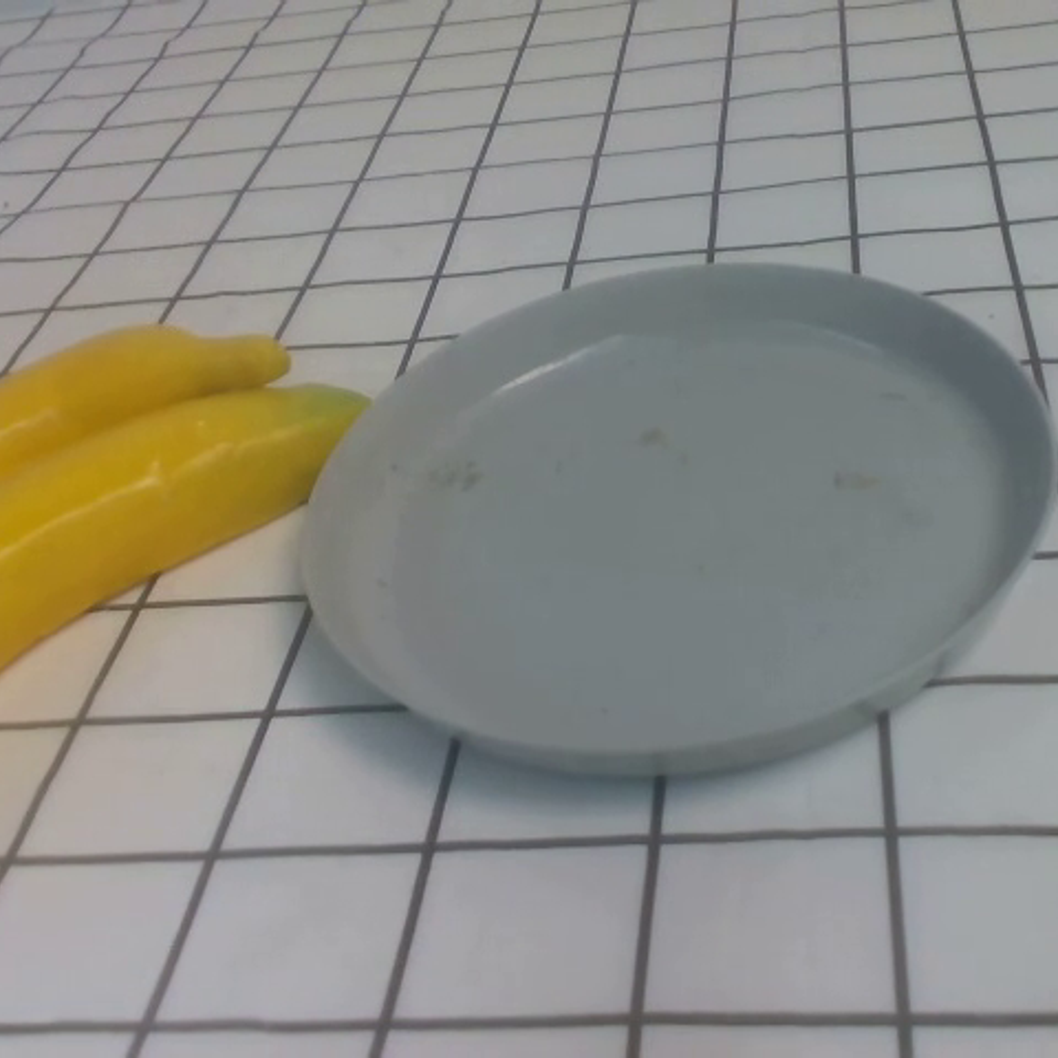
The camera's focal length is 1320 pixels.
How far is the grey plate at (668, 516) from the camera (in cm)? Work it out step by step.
Physical span: about 18.3 cm
Edge pixels: (303, 563), (1056, 479)
Span in pixels = sqrt((1056 - 303)^2 + (563 - 479)^2) = 758 px
Distance from the camera = focal length * physical span / span in pixels = 1320 * 18.3 / 758 = 31.9 cm
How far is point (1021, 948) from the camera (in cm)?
24.5
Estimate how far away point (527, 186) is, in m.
0.486
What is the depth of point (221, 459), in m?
0.348
